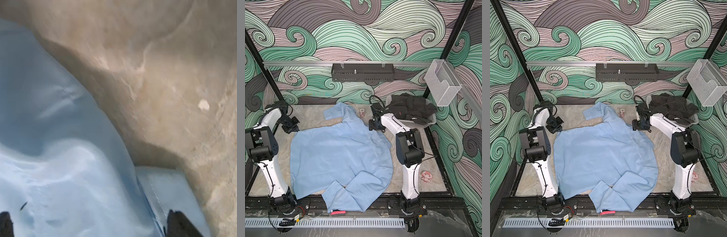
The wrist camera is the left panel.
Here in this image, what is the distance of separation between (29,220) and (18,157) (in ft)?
0.244

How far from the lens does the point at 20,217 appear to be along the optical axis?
0.196 meters

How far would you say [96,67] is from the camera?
7.62 inches

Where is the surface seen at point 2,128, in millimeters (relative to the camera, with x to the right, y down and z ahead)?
(-65, 5, 135)

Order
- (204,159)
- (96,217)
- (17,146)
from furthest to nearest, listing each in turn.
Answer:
(204,159) > (96,217) > (17,146)

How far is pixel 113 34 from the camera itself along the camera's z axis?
192mm

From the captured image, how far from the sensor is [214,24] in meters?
0.196

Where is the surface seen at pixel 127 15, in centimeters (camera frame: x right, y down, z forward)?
(0.7, -7.7, 19.1)

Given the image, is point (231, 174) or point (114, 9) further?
point (231, 174)

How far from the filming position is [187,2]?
193 mm

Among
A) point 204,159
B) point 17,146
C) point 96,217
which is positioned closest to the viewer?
point 17,146

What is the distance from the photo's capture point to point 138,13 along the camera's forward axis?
0.191 meters

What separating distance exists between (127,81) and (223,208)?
4.59 inches

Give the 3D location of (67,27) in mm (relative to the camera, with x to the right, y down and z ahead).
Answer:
(-41, -68, 188)

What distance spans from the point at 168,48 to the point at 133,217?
11.7 cm

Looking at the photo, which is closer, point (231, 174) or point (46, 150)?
point (46, 150)

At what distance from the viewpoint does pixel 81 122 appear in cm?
16.2

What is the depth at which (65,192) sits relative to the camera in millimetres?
181

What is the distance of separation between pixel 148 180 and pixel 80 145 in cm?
6.1

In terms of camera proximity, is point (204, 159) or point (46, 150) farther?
point (204, 159)

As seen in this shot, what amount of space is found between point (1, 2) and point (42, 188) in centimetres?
14.0

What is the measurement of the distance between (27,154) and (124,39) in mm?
109

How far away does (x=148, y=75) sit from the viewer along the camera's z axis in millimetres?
197
